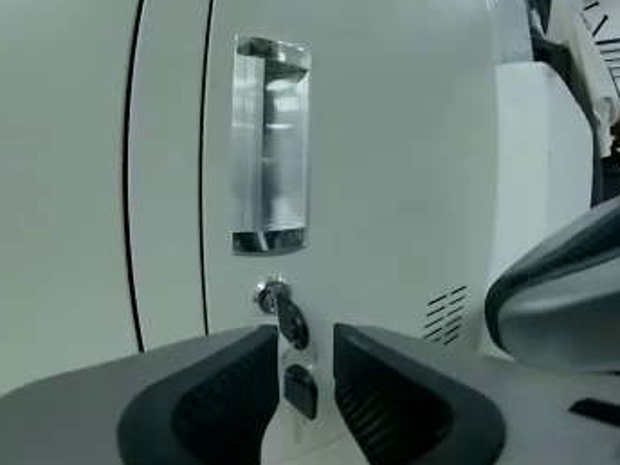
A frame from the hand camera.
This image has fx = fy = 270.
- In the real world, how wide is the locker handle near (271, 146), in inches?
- Somewhere near 1.6 in.
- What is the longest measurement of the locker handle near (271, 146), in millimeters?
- Approximately 111 mm.
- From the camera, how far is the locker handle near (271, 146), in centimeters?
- The camera is 13.5 cm from the locker handle near (271, 146).
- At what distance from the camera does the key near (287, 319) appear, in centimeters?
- About 13.4 cm.
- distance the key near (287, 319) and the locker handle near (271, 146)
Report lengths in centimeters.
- roughly 9.0 cm
